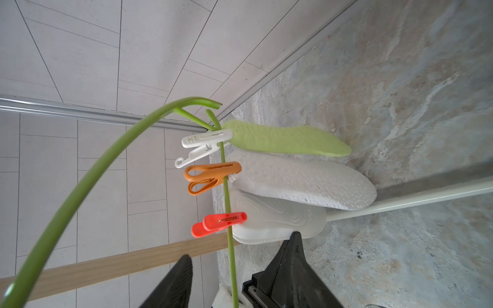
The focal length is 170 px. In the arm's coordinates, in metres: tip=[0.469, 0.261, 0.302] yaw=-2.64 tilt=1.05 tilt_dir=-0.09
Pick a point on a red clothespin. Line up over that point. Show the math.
Red clothespin: pixel (214, 222)
Where the gripper would land: (394, 206)
Error right in the picture: about -0.059 m
Error up in the picture: about 0.004 m
Picture right, in the arm's axes = (cos(yaw), sin(yaw)) = (cos(-2.64), sin(-2.64)) = (-0.877, -0.481)
Picture up, in the arm's axes = (-sin(yaw), cos(yaw)) = (0.481, -0.877)
Move = error right * picture right + error up * picture up = -0.059 * (-0.877, -0.481) + 0.004 * (0.481, -0.877) = (0.054, 0.025) m
New position = tip + move = (0.469, 0.261) + (0.054, 0.025) = (0.523, 0.286) m
Length of the move = sqrt(0.054^2 + 0.025^2) = 0.060 m
Lined up to begin with (within 0.02 m)? 0.060 >= 0.02, so no
